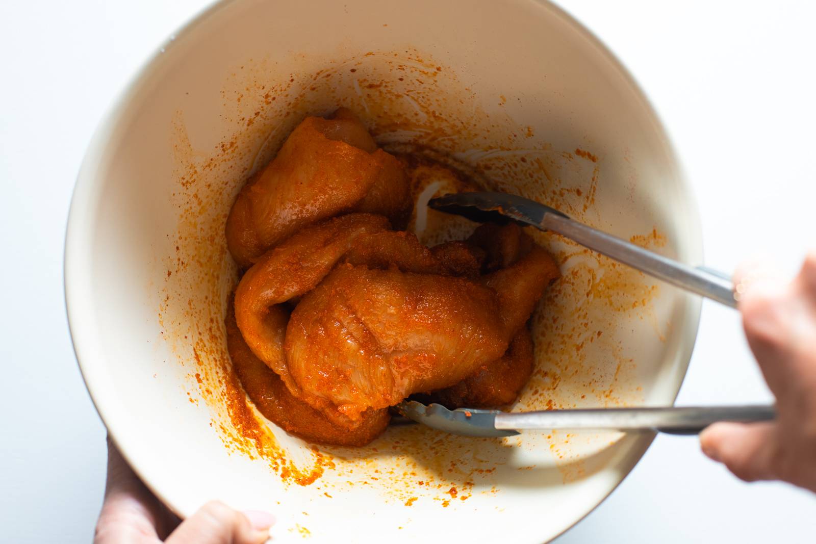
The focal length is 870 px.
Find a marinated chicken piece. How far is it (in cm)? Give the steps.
Location: (404, 331)
Edges: (284, 370), (556, 275)
Size in pixels = √((556 − 284)² + (370 − 275)²) = 288 px
Actual size ≈ 15.4 cm
Depth = focal length × actual size / size in pixels = 870 × 15.4 / 288 = 46.5 cm
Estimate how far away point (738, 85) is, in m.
0.55
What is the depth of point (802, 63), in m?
0.55
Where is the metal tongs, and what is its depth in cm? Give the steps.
Location: (583, 417)
Edges: (429, 205), (772, 417)
Size in pixels = √((772 − 429)² + (417 − 205)²) = 403 px
Actual size ≈ 18.9 cm
Depth = focal length × actual size / size in pixels = 870 × 18.9 / 403 = 40.8 cm
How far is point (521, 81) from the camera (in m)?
0.46
